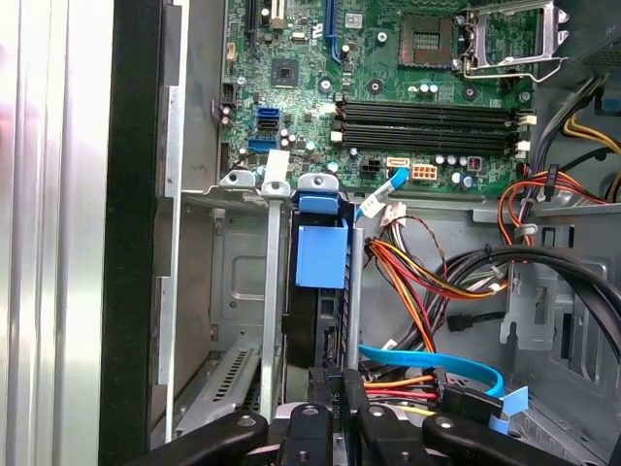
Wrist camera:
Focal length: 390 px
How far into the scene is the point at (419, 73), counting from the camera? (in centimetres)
30 cm.
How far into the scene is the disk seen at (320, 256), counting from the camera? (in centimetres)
16 cm.
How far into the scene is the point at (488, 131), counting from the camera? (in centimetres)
30 cm.
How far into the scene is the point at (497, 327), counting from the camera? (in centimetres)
32 cm.
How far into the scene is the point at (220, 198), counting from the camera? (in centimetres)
20 cm.
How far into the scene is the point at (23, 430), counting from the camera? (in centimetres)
33 cm.
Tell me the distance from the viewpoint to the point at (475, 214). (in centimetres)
31 cm.
